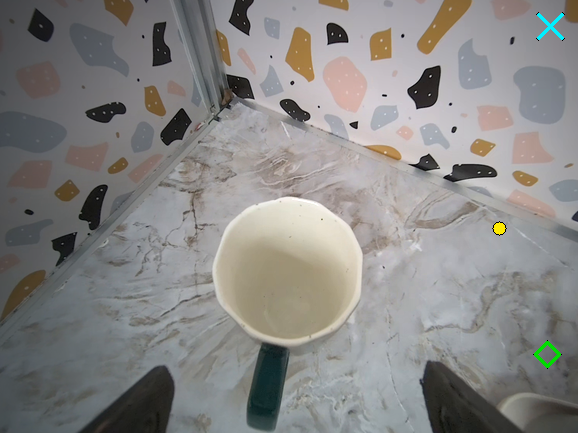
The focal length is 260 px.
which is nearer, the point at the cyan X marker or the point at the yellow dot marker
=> The point at the cyan X marker
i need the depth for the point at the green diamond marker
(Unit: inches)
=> 8.3 inches
